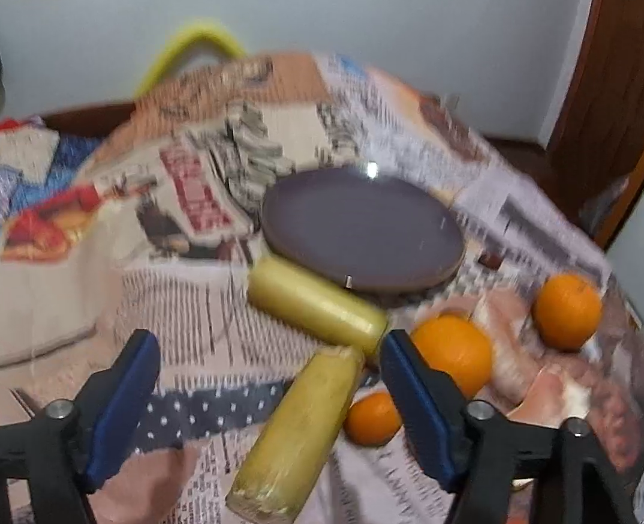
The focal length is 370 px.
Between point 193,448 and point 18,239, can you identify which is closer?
point 193,448

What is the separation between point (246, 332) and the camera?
24.4 cm

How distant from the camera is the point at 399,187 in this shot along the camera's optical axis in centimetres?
39.7

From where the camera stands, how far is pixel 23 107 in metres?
1.089

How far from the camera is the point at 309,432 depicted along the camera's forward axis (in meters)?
0.172

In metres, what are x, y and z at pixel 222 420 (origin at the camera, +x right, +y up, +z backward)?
(-0.054, -0.090, -0.189)

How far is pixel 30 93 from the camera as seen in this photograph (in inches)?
42.03

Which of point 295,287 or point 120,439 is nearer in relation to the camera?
point 120,439

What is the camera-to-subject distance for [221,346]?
0.740 ft

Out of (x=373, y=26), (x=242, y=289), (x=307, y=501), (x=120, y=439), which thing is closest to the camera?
(x=120, y=439)

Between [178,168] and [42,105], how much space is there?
1.402 meters

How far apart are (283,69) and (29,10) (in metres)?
1.226

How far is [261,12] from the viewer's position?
1.198 m

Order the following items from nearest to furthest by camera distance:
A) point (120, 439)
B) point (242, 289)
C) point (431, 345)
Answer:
point (120, 439), point (431, 345), point (242, 289)

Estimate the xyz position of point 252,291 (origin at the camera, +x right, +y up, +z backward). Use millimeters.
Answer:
(-48, -21, -253)

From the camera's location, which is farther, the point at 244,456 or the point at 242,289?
the point at 242,289

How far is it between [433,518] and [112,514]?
0.568 feet

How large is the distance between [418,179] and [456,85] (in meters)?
1.613

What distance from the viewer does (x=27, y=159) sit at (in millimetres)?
623

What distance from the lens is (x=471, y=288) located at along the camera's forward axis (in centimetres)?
31.3

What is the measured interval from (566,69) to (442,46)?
1010mm

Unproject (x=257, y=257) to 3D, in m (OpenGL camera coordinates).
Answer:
(-0.052, 0.004, -0.295)

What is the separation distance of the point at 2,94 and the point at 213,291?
1.629 meters
